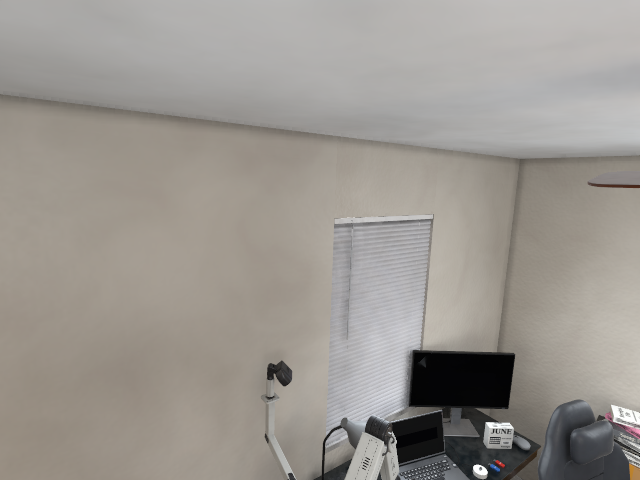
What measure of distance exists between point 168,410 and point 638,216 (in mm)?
2608

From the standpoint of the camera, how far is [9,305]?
103.4 centimetres

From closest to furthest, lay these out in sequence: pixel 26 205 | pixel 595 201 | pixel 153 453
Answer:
pixel 26 205 < pixel 153 453 < pixel 595 201

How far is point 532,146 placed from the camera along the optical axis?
1768mm

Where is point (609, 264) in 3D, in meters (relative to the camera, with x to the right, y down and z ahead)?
(1.755, 0.149, 2.182)

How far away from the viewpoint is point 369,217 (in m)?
1.803

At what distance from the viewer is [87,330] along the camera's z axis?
1.158 metres

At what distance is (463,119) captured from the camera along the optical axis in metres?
1.102

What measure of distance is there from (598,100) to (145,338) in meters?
1.477

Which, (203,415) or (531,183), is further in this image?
(531,183)

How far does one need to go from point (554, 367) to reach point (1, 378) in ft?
9.674

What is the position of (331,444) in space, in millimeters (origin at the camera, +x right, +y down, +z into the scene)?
(61, 1078, 1898)

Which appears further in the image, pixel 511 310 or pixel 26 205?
pixel 511 310

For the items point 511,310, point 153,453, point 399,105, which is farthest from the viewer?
point 511,310

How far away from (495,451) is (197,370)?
1.747m

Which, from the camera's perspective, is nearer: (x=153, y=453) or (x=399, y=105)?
(x=399, y=105)

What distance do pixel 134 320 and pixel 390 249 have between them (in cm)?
126.0

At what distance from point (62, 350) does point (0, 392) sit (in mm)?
179

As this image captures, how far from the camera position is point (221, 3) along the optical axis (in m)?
0.417

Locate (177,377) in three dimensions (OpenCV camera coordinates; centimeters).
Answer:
(-53.6, 51.7, 135.3)

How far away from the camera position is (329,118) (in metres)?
1.163

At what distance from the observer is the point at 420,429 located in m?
1.947

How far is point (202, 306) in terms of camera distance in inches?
53.86
